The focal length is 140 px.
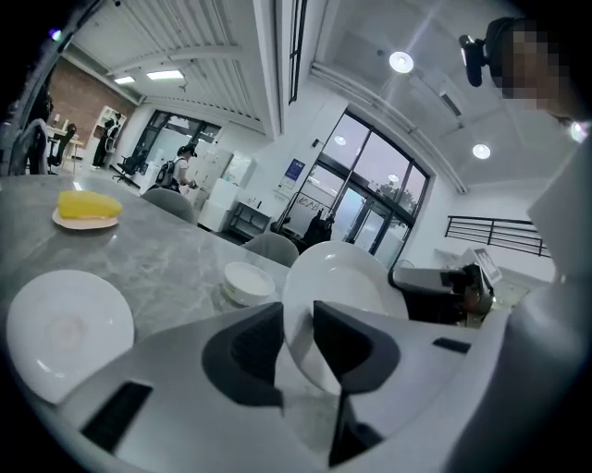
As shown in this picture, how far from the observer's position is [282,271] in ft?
1.602

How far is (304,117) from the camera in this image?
2799 millimetres

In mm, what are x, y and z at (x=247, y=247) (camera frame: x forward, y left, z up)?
(753, 274, -66)

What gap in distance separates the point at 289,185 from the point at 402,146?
370.5 cm

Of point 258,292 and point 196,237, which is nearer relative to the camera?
point 258,292

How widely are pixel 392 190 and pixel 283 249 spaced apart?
13.471ft

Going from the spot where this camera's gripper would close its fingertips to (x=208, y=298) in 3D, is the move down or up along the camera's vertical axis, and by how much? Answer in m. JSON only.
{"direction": "down", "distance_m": 0.054}

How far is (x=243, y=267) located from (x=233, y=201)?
101.70 inches

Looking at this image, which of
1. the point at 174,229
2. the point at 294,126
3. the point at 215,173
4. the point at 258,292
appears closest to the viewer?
the point at 258,292

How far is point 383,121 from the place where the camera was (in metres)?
2.823

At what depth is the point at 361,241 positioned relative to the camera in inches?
142.27

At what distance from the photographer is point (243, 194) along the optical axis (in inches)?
112.69

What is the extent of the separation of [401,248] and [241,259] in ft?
15.647

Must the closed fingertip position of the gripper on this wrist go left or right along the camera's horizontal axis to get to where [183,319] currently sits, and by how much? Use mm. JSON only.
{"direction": "left", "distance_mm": 159}

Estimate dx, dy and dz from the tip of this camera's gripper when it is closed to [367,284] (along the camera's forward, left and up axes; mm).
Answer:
(24, -67, 2)

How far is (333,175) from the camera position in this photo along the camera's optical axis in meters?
3.286

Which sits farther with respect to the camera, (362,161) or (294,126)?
(362,161)

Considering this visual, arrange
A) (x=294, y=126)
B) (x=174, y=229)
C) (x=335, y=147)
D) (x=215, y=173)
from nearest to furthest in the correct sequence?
(x=174, y=229) → (x=215, y=173) → (x=294, y=126) → (x=335, y=147)

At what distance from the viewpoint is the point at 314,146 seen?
2.893 metres

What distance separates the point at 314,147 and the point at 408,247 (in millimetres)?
3813

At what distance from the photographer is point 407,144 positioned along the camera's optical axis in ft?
9.779

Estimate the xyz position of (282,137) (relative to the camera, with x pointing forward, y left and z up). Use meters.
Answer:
(2.830, 0.321, 2.277)

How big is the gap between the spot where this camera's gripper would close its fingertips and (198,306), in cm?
18.0

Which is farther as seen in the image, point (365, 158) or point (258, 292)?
point (365, 158)

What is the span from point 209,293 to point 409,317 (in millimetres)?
308

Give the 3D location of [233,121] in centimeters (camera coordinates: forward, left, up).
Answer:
(261.1, 149.9, 272.4)

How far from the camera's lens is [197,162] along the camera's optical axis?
7.632ft
